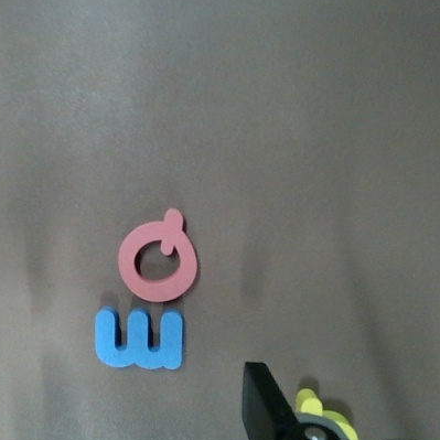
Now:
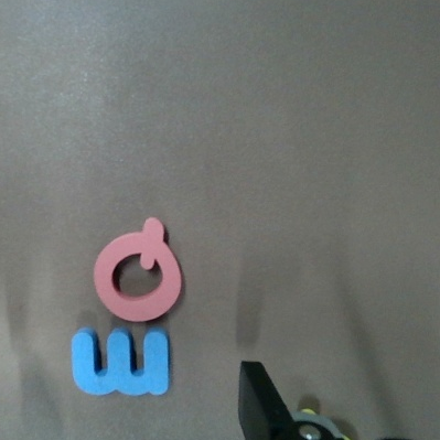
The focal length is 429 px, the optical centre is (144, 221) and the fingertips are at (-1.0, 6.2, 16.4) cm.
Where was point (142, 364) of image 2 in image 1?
[159, 341]
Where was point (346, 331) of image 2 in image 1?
[346, 319]
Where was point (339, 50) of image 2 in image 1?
[348, 61]
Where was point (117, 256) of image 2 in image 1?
[139, 242]
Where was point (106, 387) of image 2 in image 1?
[125, 361]
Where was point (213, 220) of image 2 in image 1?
[227, 212]
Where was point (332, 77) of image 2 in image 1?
[341, 86]
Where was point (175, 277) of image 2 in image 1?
[192, 263]
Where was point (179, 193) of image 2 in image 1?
[197, 187]
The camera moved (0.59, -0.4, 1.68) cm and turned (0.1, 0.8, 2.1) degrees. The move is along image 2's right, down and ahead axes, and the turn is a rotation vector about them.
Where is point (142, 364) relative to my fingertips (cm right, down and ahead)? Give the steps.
Match in image 1: (159, 341)
Lens distortion: small
With the camera's turn undone = (159, 341) rotated by (-0.1, -0.8, -2.1) degrees = (157, 341)
Parallax in y = 341 − 364 = -23 px
Pixels from centre = 341 − 221 = 120 px
Depth = (focal length × move down − pixels from centre × move ahead) / parallax = (429 × (-0.4) − 120 × 1.68) / (-23) = (-171.6 − 201.6) / (-23) = -373.2 / (-23) = 16.2 cm
Right of the camera = (x − centre x) × depth / focal length = (142 − 144) × 16.2 / 429 = -0.1 cm
Down from the camera = (y − centre y) × depth / focal length = (364 − 221) × 16.2 / 429 = 5.4 cm
From the fingertips = (right, down, depth) − fingertips = (-0.1, 5.4, 16.2) − (-1.0, 6.2, 16.4) = (0.9, -0.8, -0.2) cm
Is that point where the fingertips would close? yes
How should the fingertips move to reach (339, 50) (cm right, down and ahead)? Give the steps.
Match in image 1: (348, 61)
Lens distortion: small
With the camera's turn undone = (348, 61) rotated by (-0.1, -0.8, -2.1) degrees = (335, 56)
Parallax in y = 56 − 50 = 6 px, too small to triangulate
Depth by eye ≈ 15.5 cm
Right of the camera = (x − centre x) × depth / focal length = (339 − 144) × 15.5 / 429 = 7.0 cm
Down from the camera = (y − centre y) × depth / focal length = (50 − 221) × 15.5 / 429 = -6.2 cm
From the fingertips = (right, down, depth) − fingertips = (7.0, -6.2, 15.5) − (-1.0, 6.2, 16.4) = (8.0, -12.4, -0.9) cm
Is that point where the fingertips would close? no
